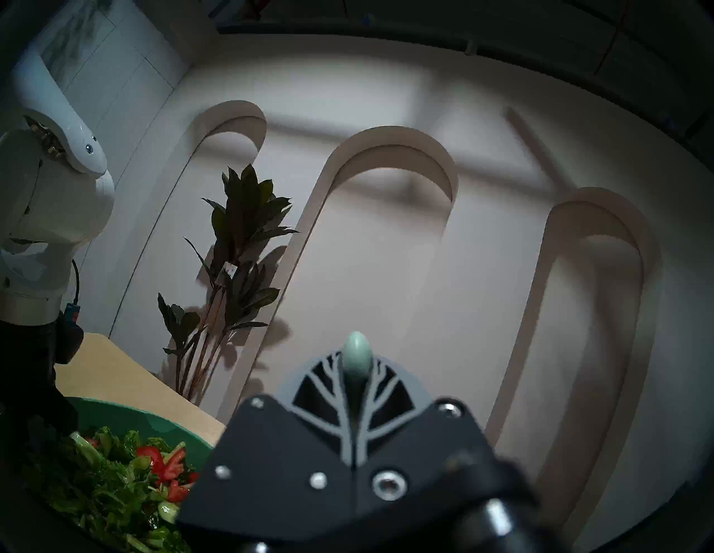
real distance the bowl at column 154, row 420 to the spot at pixel column 323, row 341 = 1.34 metres
the bowl at column 154, row 420 distance from viewpoint = 0.27 metres
the spot at pixel column 600, row 350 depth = 1.31 metres
the spot at pixel column 476, row 407 / the spot at pixel column 159, row 220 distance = 2.51 metres
d_depth(the spot at pixel column 383, row 130, the spot at pixel column 419, row 359) = 0.35 metres
dist the spot at pixel column 402, row 302 to the spot at pixel column 419, row 359 = 0.36 metres
